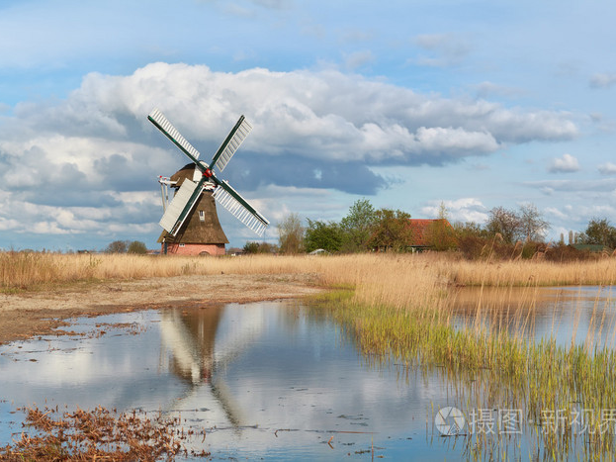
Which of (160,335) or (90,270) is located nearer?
(160,335)

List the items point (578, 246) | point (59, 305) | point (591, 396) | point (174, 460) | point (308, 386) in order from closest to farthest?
point (174, 460) < point (591, 396) < point (308, 386) < point (59, 305) < point (578, 246)

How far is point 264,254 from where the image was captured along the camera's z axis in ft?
136

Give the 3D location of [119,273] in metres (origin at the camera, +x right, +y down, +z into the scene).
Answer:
(-8.78, 1.98, 27.96)

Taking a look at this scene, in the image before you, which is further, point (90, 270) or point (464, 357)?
point (90, 270)

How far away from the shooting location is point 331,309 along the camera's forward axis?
17.7 meters

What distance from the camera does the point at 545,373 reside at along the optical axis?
8.17 metres

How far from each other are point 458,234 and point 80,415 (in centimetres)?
4168

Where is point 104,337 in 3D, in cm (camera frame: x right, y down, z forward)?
(-412, 216, 1216)

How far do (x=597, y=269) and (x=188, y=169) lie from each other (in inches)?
1141

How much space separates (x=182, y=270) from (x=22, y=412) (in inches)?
1021

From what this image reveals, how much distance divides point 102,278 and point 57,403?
2081 centimetres

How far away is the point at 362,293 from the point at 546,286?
14736 mm

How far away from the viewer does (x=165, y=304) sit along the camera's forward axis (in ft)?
62.8

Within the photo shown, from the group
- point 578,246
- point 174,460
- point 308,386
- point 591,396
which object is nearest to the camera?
point 174,460

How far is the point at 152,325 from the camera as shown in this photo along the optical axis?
1418cm

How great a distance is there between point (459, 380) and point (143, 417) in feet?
14.1

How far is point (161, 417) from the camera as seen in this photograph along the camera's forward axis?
6479 millimetres

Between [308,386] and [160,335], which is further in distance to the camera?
[160,335]

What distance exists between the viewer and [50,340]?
38.0 ft

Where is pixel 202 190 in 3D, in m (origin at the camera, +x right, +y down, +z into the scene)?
(-7.92, -3.03, 45.06)

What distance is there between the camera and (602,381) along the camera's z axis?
759 cm

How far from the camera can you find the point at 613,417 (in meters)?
6.41
